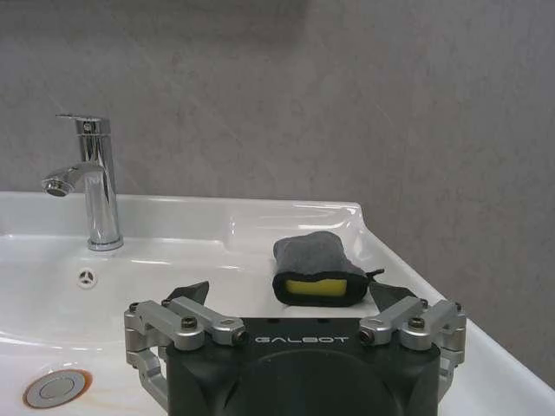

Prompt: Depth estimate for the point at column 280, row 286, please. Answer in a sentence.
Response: The camera is 0.355 m from the point at column 280, row 286.

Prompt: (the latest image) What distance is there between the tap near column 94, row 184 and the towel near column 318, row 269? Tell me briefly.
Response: Around 0.338 m, point to point.

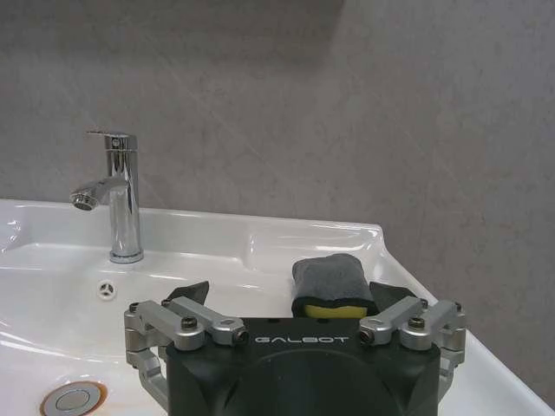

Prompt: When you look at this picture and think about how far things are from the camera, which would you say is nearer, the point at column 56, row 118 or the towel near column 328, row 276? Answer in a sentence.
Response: The towel near column 328, row 276 is closest.

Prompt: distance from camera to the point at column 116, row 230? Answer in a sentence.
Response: Its depth is about 0.500 m.

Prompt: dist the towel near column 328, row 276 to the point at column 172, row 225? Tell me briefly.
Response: Roughly 0.291 m in a straight line.

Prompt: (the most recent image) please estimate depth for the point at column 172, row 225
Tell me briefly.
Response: Maybe 0.553 m.

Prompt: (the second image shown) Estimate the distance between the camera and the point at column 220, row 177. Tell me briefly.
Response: 0.564 m from the camera.

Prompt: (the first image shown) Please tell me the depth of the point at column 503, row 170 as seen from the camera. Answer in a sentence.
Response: The depth is 0.581 m.

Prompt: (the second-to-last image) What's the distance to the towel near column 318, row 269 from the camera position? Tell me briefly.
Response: Around 0.350 m.

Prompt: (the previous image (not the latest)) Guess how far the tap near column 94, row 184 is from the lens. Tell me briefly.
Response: 0.472 m from the camera.

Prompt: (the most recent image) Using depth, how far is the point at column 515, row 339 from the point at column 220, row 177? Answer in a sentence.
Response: They're about 0.605 m apart.

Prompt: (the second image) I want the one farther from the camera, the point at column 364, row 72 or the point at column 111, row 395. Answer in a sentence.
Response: The point at column 364, row 72 is further.

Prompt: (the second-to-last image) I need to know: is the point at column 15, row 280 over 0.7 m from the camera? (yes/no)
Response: no

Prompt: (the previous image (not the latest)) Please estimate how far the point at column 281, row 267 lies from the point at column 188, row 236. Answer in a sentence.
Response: I get 0.239 m.

